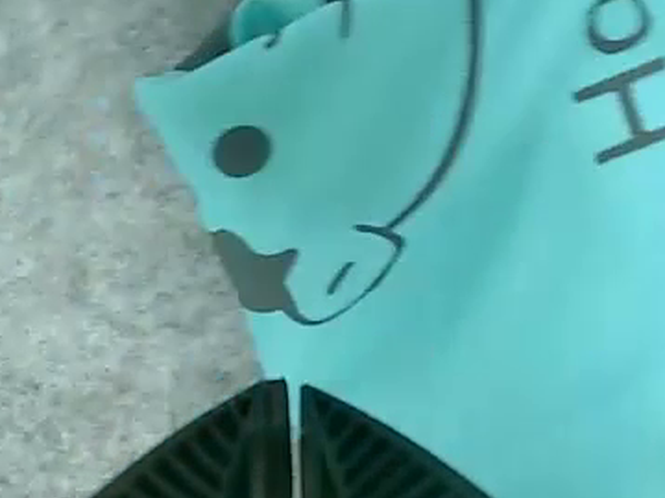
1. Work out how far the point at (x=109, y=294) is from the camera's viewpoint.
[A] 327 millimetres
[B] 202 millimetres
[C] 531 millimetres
[B]
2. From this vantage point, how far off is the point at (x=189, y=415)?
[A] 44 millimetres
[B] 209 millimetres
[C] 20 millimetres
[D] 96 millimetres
[B]
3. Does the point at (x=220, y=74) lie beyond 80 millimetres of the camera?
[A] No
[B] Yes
[B]
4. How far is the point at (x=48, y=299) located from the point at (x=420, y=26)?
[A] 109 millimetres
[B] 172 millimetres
[A]
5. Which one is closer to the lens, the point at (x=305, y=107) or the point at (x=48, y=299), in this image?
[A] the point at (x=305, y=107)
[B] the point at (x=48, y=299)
[A]
